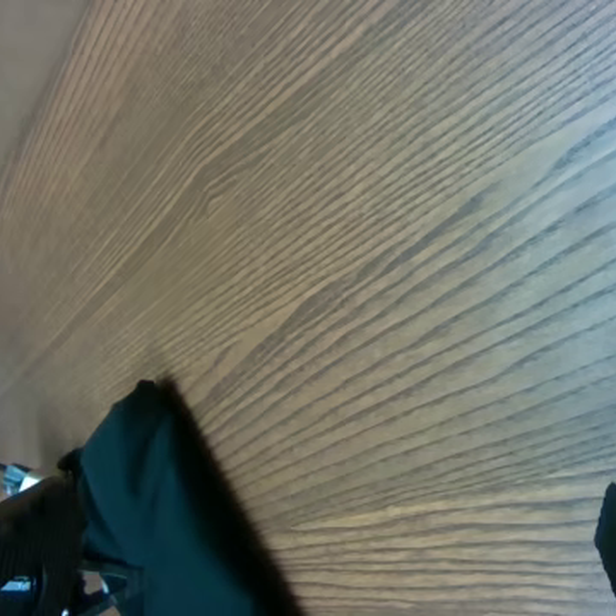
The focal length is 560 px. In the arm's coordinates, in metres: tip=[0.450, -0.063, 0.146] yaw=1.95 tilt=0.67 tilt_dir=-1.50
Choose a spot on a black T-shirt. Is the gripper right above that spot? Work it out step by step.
Black T-shirt: pixel (161, 505)
Where the gripper would land: (581, 322)
Gap right in the image ≈ -0.247 m
Gap up in the image ≈ -0.166 m
Image right, in the arm's axes = (cos(yaw), sin(yaw)) = (cos(1.95), sin(1.95)) = (-0.370, 0.929)
Image up, in the arm's axes = (-sin(yaw), cos(yaw)) = (-0.929, -0.370)
Move = gap right * image right + gap up * image up = -0.247 * (-0.370, 0.929) + (-0.166) * (-0.929, -0.370) = (0.246, -0.168) m
Goal = tip + move = (0.450, -0.063) + (0.246, -0.168) = (0.696, -0.231) m
Length of the move = sqrt(0.246^2 + (-0.168)^2) = 0.298 m
Lined up (within 0.02 m)? 0.298 >= 0.02, so no
